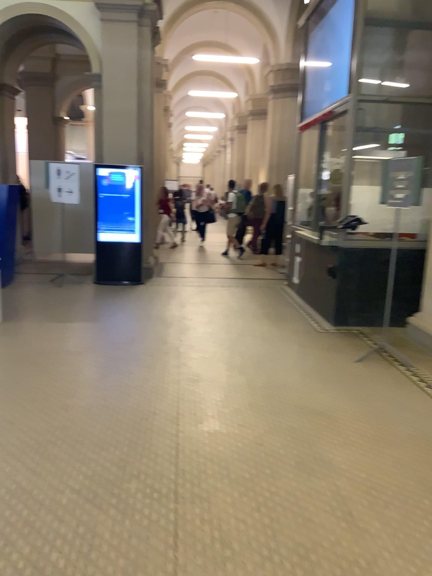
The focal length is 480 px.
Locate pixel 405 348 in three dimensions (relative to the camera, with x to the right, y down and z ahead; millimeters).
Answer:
(1819, 643, 4609)

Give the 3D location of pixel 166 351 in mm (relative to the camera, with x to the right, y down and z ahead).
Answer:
(-446, 636, 4410)

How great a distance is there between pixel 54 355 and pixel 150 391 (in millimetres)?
1137

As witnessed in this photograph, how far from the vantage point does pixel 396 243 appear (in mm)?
4246

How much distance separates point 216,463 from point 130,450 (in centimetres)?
50

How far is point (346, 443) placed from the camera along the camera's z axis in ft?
9.51

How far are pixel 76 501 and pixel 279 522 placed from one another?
37.5 inches

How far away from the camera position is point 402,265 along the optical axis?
14.9 ft

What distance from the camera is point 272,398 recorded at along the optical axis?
11.5ft

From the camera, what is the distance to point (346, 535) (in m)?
2.12

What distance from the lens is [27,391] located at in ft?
11.3

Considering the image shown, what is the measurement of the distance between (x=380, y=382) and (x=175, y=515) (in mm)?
2229

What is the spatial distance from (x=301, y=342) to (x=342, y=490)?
8.05 feet

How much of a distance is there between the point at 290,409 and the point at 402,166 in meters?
2.32

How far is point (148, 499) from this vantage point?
2.31 metres

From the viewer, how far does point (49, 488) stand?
237 centimetres

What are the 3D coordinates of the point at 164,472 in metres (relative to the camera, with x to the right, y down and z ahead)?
(-0.27, 1.00, 2.53)

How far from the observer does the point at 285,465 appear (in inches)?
104
